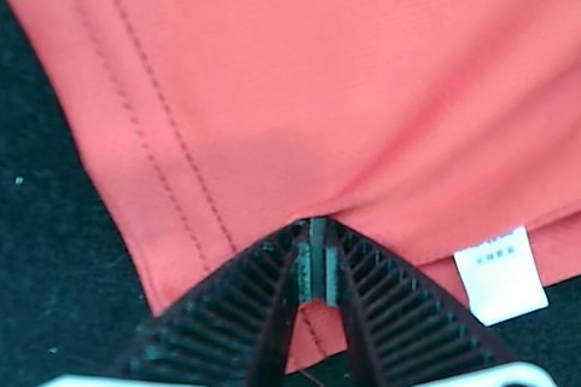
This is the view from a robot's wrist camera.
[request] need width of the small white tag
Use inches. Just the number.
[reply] 0.7
